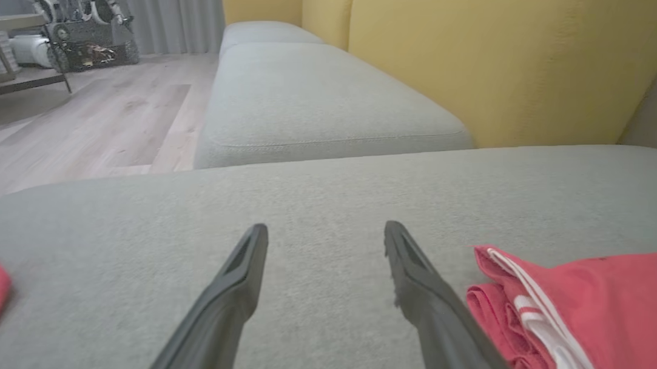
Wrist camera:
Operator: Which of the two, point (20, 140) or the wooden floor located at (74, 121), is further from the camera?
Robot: The wooden floor located at (74, 121), I'd say.
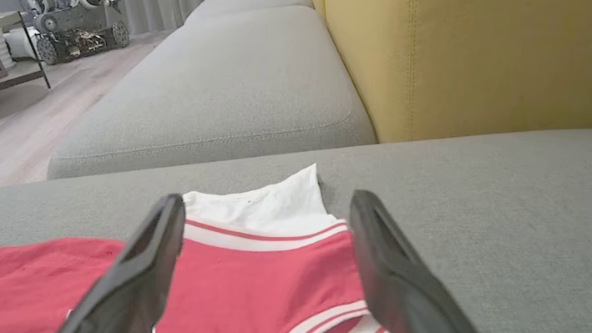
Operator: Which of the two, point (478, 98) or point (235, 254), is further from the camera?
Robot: Point (478, 98), I'd say.
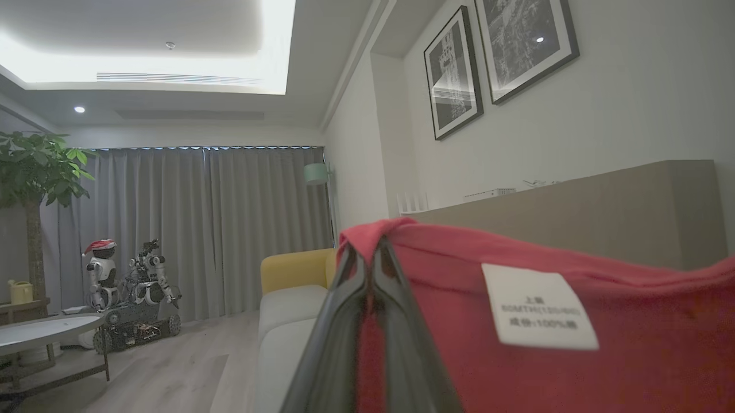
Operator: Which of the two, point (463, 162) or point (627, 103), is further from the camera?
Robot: Point (463, 162), I'd say.
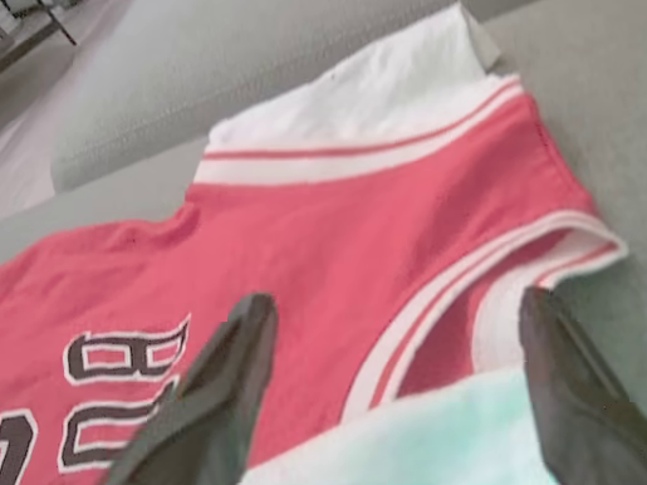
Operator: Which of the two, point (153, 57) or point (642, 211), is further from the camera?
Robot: Point (153, 57), I'd say.
